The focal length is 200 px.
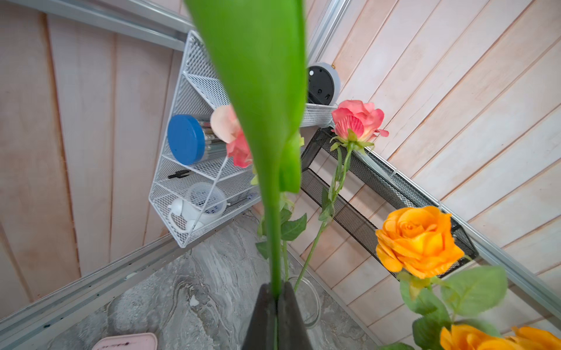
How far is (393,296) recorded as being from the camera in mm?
543

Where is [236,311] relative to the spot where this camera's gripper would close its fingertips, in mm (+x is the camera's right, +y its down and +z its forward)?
(-88, 233, 351)

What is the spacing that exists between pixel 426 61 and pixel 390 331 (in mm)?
658

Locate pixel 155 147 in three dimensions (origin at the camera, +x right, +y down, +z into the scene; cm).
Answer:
(-20.9, -5.2, 34.2)

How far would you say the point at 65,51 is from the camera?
19.2cm

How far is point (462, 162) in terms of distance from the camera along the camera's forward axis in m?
0.408

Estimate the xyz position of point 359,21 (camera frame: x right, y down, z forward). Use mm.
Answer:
(183, -324, 429)

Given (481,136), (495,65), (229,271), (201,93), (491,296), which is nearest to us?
(491,296)

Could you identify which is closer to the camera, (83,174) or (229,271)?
(83,174)

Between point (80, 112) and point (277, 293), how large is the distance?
0.302m

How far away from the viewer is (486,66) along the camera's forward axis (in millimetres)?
357

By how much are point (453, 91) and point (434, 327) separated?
1.337ft

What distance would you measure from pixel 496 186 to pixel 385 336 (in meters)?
0.474

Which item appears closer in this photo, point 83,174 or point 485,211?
point 83,174

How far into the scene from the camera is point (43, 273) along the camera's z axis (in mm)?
336

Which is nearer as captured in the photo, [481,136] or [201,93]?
[201,93]

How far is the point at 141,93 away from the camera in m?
0.269

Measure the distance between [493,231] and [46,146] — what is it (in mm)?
760

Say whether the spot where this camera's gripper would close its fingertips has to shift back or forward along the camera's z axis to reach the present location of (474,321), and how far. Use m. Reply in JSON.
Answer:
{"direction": "forward", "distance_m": 0.092}

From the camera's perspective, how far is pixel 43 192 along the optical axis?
26.1 centimetres

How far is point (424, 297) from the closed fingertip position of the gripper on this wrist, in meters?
0.186

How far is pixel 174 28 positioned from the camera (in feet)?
0.725

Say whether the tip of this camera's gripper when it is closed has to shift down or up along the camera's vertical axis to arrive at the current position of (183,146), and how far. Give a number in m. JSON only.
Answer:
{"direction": "up", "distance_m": 0.094}

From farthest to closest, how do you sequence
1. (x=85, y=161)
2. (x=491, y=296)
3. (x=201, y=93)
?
(x=85, y=161)
(x=201, y=93)
(x=491, y=296)

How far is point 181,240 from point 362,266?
490 millimetres

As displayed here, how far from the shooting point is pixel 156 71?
264 millimetres

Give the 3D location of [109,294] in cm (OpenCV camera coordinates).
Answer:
(-31.2, 20.4, 36.8)
